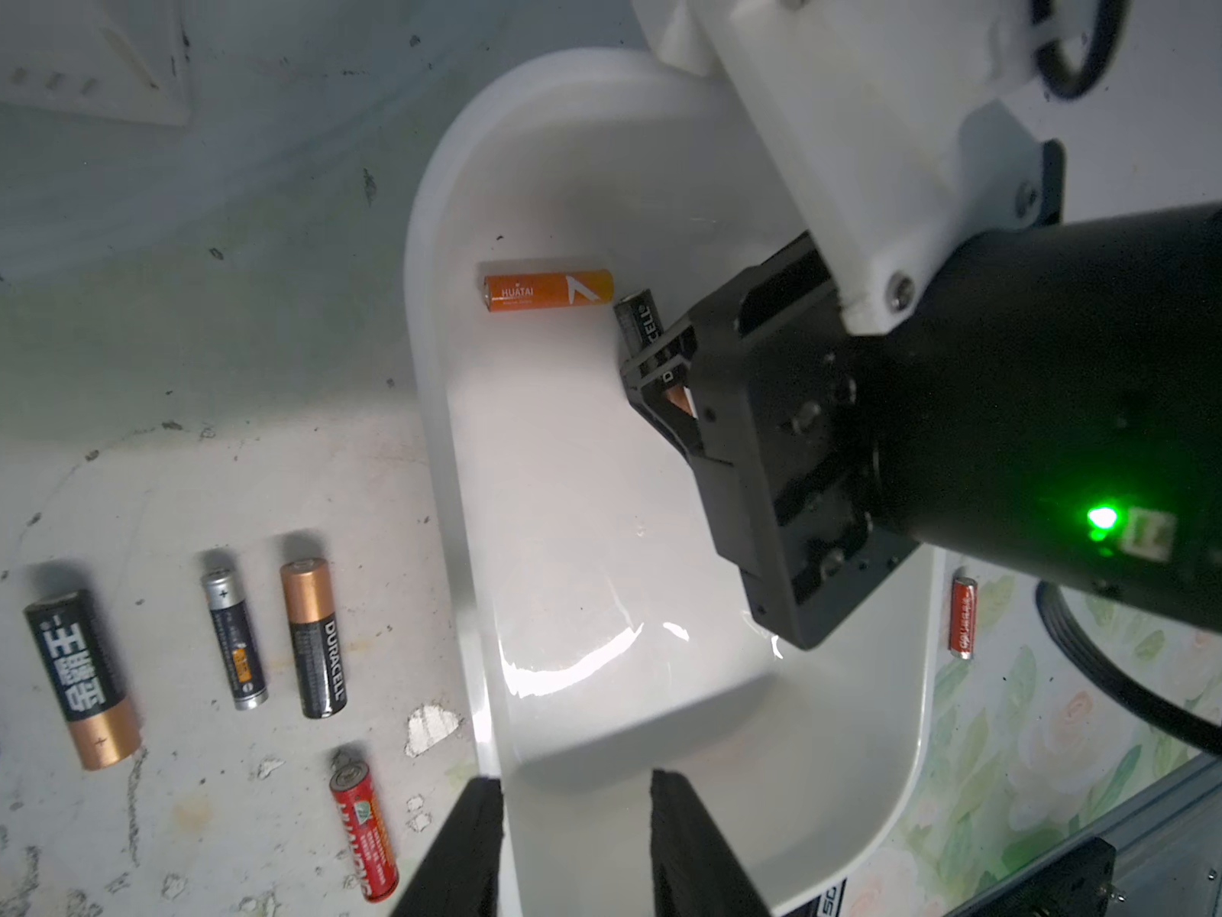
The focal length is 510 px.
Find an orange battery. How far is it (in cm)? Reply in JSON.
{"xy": [584, 288], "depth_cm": 17.5}
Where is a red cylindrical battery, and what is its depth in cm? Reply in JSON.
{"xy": [355, 794], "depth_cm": 17.9}
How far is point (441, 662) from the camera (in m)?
0.191
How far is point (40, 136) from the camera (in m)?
0.130
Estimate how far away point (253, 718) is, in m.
0.174
